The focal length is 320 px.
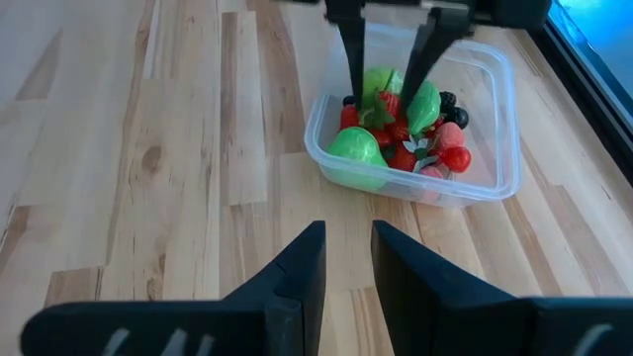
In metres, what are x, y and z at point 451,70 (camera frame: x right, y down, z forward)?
(0.156, -0.130, 0.381)

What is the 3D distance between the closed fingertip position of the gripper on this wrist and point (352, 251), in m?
0.17

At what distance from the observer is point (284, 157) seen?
12.28 inches

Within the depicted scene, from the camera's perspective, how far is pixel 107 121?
0.32 meters

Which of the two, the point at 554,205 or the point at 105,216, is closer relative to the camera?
the point at 105,216

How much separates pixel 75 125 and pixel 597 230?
1.677 ft

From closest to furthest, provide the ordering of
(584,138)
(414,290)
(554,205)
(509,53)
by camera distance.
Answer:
(414,290)
(554,205)
(584,138)
(509,53)

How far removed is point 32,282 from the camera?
0.24 m

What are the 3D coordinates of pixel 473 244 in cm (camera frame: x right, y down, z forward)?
(13.6, 5.7, 28.5)

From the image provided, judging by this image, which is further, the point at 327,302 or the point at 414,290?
the point at 327,302

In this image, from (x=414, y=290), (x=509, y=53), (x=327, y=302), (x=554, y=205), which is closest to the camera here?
(x=414, y=290)

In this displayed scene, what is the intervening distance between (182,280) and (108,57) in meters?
0.27

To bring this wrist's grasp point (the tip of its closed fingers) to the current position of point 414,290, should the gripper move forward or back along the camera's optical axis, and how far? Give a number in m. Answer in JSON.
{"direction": "back", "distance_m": 0.040}

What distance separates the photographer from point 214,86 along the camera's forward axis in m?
0.35

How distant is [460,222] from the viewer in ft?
0.96

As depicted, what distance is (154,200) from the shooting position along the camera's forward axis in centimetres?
28.3

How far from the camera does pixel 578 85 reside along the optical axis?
0.39 metres

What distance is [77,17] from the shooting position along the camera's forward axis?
15.03 inches

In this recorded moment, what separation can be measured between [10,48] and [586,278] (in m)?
0.62

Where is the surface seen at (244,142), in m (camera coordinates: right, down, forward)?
(-0.074, -0.036, 0.317)

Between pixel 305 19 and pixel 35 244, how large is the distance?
364 mm

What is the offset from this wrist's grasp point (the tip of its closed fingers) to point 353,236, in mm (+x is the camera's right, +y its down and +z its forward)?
(18, 31, 171)

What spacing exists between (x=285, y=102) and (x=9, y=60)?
300mm

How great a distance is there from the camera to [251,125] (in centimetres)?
32.7

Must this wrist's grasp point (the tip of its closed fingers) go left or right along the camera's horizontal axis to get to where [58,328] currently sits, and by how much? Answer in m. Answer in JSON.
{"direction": "left", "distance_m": 0.040}

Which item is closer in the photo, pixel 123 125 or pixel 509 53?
pixel 123 125
